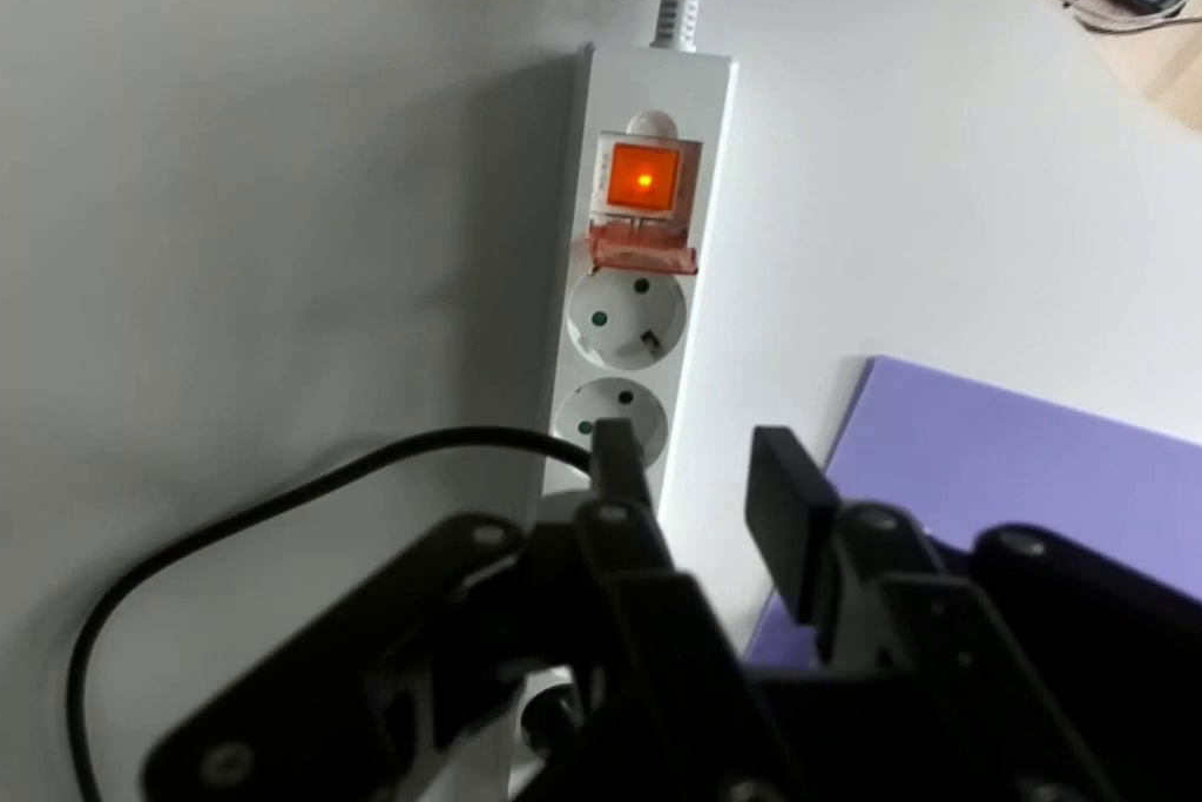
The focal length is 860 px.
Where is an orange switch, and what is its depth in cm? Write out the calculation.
Location: (643, 166)
Opposite edges: (610, 174), (675, 182)
Span in the image = sqrt((675 - 610)^2 + (182 - 174)^2) = 65 px
Physical span: about 2.2 cm
Depth = focal length * physical span / span in the image = 860 * 2.2 / 65 = 29.1 cm
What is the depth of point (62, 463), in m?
0.343
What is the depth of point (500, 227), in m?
0.322
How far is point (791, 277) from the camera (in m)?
0.328
